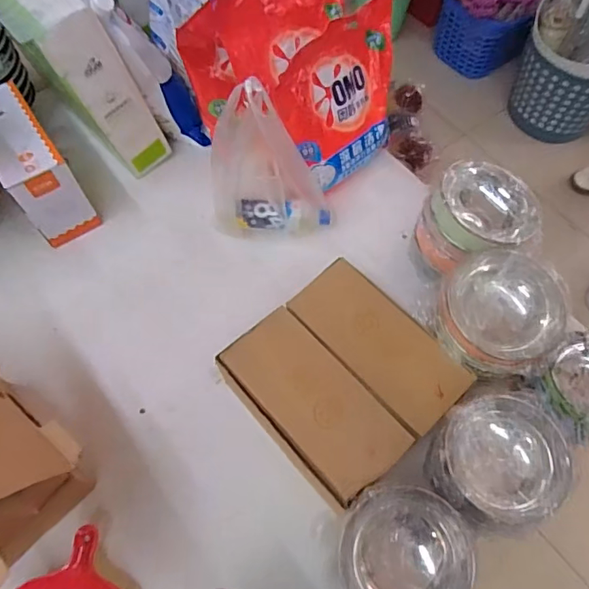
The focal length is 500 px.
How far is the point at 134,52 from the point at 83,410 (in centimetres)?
58.2

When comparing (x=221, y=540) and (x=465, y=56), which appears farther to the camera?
(x=465, y=56)

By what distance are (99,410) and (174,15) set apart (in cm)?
75.4

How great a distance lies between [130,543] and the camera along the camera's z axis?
2.377ft

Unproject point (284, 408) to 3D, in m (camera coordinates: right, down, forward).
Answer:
(-0.013, 0.155, 0.677)

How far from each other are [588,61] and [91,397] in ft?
5.392

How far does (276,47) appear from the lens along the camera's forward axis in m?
0.883

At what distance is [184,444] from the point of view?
31.35 inches

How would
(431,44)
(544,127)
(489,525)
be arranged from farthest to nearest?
(431,44) → (544,127) → (489,525)

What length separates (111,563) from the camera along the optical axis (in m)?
0.703

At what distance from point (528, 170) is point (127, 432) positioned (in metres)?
1.576

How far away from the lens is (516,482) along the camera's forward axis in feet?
2.044

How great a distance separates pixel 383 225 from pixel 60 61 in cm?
63.1

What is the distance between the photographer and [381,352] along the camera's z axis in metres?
0.717

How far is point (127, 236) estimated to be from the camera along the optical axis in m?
0.966

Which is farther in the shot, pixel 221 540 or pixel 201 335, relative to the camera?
pixel 201 335

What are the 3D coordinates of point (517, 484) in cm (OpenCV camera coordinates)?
(28.5, 24.2, 62.3)

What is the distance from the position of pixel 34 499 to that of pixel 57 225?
1.638ft

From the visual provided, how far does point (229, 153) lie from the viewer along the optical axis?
79.6 centimetres

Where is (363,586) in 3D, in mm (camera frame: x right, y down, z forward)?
(78, 326, 554)

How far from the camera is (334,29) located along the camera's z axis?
0.797 meters

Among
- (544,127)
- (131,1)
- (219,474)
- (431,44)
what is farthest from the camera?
(431,44)

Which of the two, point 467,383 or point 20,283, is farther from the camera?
point 20,283
